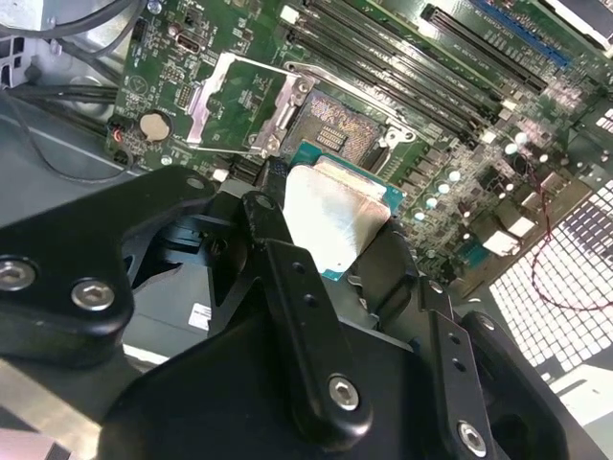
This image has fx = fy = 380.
Q1. Could you estimate how much farther the cpu cover at (x=240, y=101) is from the camera than the spot at pixel (x=178, y=199)? Roughly is fine. Tell me briefly.
A1. I'd say 16 cm.

Q2. Report the depth value at the spot at pixel (x=171, y=328). Roughly is fine. Tell me briefly.
A2. About 20 cm.

Q3. What is the distance between the camera and the spot at pixel (x=389, y=273)? Roughly is fine. Tell me briefly.
A3. 13 cm or so.

Q4. Estimate, in the real 3D scene, the distance from the spot at pixel (x=171, y=328) to the cpu cover at (x=240, y=101). Roughly is fine. Tell me briefly.
A4. Close to 15 cm.

Q5. How far do you reckon the spot at pixel (x=390, y=129) is from the spot at pixel (x=389, y=273)? Roughly is fine. Tell me briefly.
A5. Straight line: 16 cm.

Q6. Guess how far the spot at pixel (x=390, y=129) is from the lens. Roughly is fine. Tell me briefly.
A6. Somewhere near 26 cm.

Q7. What's the distance to the spot at pixel (x=144, y=179) from the camera position? Roughly is fine. Tell me briefly.
A7. About 9 cm.

Q8. Depth to the spot at pixel (x=541, y=225), please. Roughly is fine. Tell me briefly.
A8. The depth is 27 cm.

